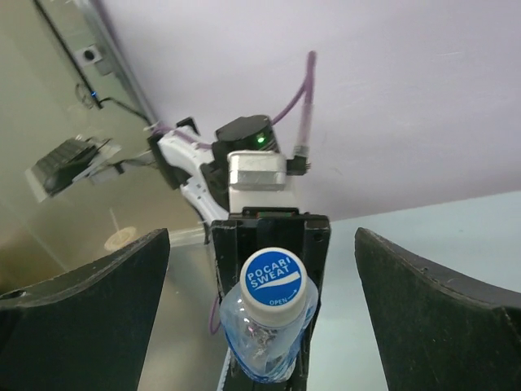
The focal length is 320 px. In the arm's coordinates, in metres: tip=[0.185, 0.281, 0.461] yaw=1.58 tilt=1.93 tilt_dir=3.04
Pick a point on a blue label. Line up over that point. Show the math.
Blue label: pixel (273, 278)
Spot straight below the gripper: (269, 254)
Offset right in the picture ≈ 0.001 m
Offset up in the picture ≈ -0.011 m
Picture right, in the arm's axes = (cos(yaw), sin(yaw)) = (cos(1.58), sin(1.58)) = (-0.009, 1.000)
Picture up, in the arm's axes = (-sin(yaw), cos(yaw)) = (-1.000, -0.009)
Move = offset right × picture right + offset up × picture up = 0.001 × (-0.009, 1.000) + (-0.011) × (-1.000, -0.009) = (0.011, 0.001) m
Goal = tip + move = (0.185, 0.281) + (0.011, 0.001) = (0.196, 0.282) m
Distance to move = √(0.011² + 0.001²) = 0.011 m
Lined up before moving (within 0.02 m)? 0.011 < 0.02, so yes
